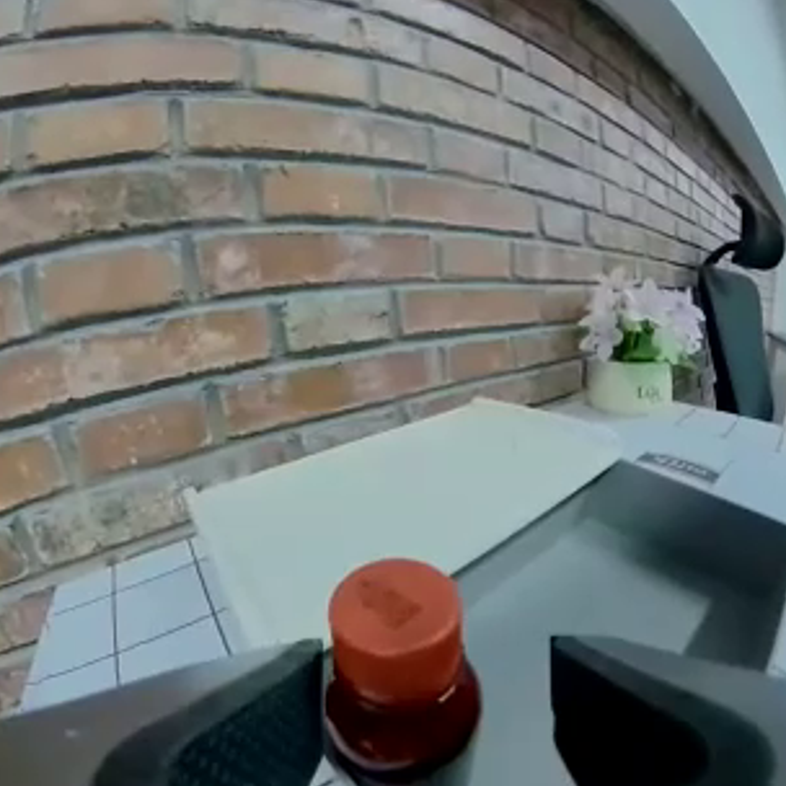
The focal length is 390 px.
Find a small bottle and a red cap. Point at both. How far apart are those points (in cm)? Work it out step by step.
Small bottle: pixel (402, 701), depth: about 7.6 cm
Red cap: pixel (394, 611), depth: about 7.9 cm
Difference across the image: about 2.0 cm
Depth difference = 7.9 - 7.6 = 0.3 cm
Straight-line distance = sqrt(difference across the image^2 + depth difference^2) = sqrt(2.0^2 + 0.3^2) = 2.0 cm
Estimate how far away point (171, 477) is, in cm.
28.8
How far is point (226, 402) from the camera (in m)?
0.30
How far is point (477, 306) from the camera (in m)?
0.44
